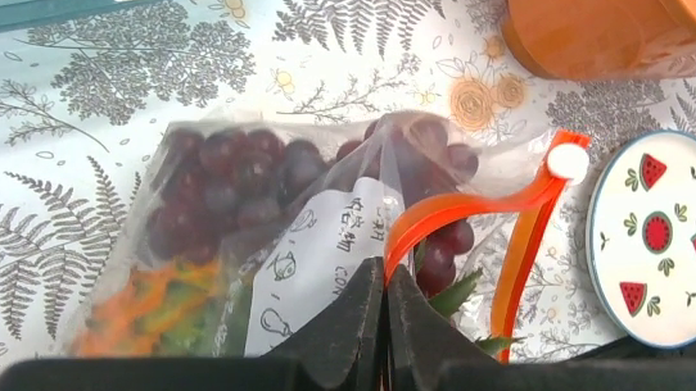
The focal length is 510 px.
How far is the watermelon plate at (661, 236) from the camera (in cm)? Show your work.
Real size: about 20.7 cm
Edge pixels: (659, 346), (668, 131)
Apparent size = sqrt((668 - 659)^2 + (346 - 131)^2) = 215 px
Depth = focal length * real size / apparent size = 510 * 20.7 / 215 = 49.1 cm
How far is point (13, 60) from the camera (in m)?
0.291
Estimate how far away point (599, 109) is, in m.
0.468
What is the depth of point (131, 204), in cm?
31.5
